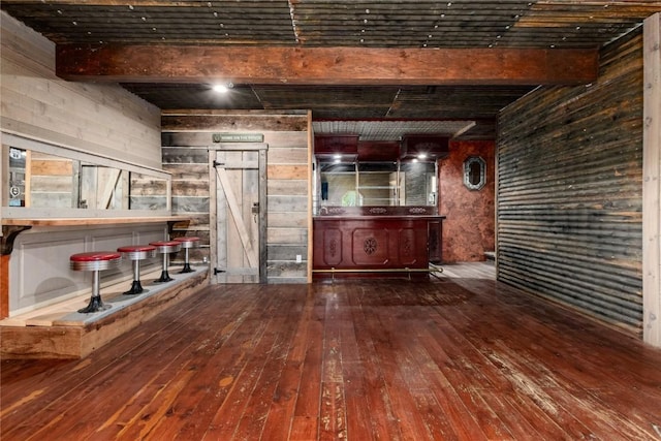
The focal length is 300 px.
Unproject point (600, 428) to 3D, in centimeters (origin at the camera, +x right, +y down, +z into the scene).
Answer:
(142, 109, 160)

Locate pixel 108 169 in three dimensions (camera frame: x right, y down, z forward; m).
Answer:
(-2.77, -0.63, 3.81)

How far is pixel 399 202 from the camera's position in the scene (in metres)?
9.37

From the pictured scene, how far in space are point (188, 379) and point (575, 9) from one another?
4.24 meters

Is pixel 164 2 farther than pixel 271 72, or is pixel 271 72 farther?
pixel 271 72

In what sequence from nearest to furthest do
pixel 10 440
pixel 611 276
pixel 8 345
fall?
pixel 10 440 → pixel 8 345 → pixel 611 276

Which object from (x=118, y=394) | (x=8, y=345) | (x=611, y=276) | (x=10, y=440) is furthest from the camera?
(x=611, y=276)

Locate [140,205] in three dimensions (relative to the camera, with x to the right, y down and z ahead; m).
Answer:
(-2.85, -0.23, 4.57)

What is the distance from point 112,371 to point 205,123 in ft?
12.8

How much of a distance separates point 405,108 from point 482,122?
216 centimetres

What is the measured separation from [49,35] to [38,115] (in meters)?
0.83

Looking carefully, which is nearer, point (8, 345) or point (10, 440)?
point (10, 440)

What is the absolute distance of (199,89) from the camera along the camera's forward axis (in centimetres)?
417

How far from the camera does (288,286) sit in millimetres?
4832

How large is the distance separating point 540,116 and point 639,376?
3263 mm

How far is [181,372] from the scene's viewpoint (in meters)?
2.18

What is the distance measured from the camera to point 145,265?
441 cm

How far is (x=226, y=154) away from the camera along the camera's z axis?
16.4 feet

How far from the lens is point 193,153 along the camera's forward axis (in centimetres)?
502

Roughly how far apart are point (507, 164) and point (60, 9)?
18.7ft

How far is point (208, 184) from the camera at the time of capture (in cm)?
502

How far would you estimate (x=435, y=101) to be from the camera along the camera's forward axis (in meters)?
4.75

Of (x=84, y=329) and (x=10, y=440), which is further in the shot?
(x=84, y=329)
